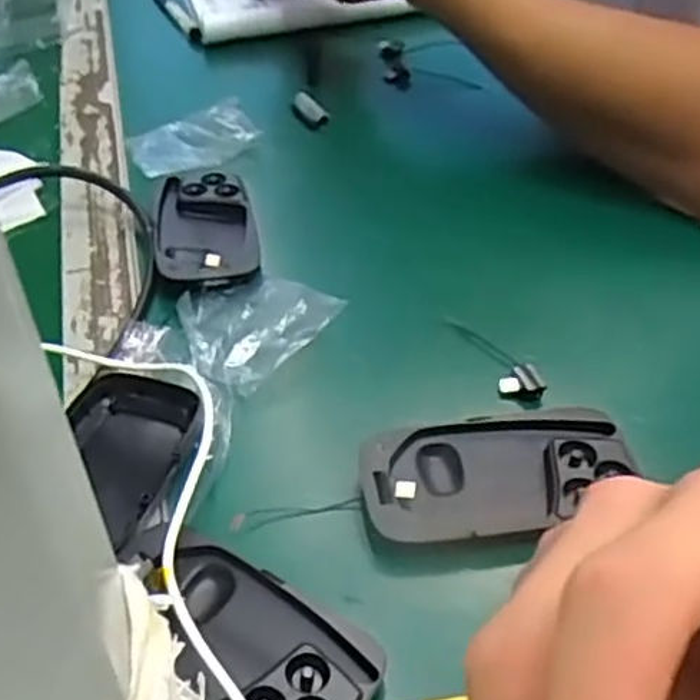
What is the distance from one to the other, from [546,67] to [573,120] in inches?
1.30

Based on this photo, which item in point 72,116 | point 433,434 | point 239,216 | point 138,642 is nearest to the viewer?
point 138,642

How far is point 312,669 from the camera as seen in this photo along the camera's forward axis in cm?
27.7

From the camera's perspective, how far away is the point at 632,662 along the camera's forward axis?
13.3 cm

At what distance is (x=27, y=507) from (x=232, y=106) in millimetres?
494

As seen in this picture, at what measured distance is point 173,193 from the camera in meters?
0.51

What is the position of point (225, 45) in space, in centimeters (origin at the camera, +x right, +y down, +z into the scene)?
(-9.9, -23.4, 69.0)

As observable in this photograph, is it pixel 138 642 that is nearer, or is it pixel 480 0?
pixel 138 642

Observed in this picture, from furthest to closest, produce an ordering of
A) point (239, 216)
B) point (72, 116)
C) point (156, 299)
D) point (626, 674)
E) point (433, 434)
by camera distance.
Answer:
point (72, 116) → point (239, 216) → point (156, 299) → point (433, 434) → point (626, 674)

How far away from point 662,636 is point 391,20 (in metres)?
0.63

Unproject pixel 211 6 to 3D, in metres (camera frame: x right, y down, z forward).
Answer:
(-0.115, -0.275, 0.723)

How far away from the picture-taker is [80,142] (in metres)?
0.58

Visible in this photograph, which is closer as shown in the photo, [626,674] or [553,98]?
[626,674]

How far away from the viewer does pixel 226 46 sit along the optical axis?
2.266ft

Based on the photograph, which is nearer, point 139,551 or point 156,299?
point 139,551

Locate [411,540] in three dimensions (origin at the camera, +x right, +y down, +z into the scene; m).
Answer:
(0.023, 0.071, 0.319)

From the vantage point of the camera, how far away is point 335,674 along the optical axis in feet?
0.90

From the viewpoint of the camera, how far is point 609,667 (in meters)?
0.13

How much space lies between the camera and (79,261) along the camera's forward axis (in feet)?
1.57

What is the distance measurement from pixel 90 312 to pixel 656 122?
30.6 cm

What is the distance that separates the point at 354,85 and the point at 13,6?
37.4 cm

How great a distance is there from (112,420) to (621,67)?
31.4 centimetres

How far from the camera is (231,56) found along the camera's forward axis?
67.7 cm
